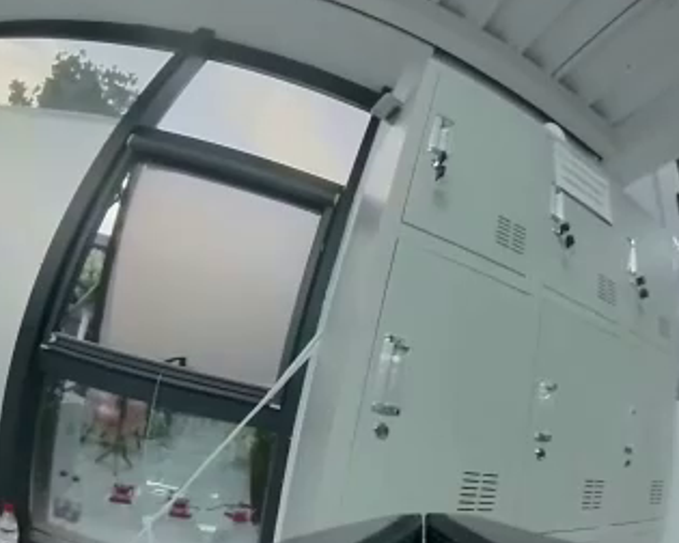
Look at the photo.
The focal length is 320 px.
Along the camera's viewing axis, the spot at x=199, y=315 is 1.252 m out.
Along the camera's viewing axis, the spot at x=333, y=477 is 0.352 m out.
Along the camera's viewing axis, the spot at x=324, y=231 is 1.264 m out.
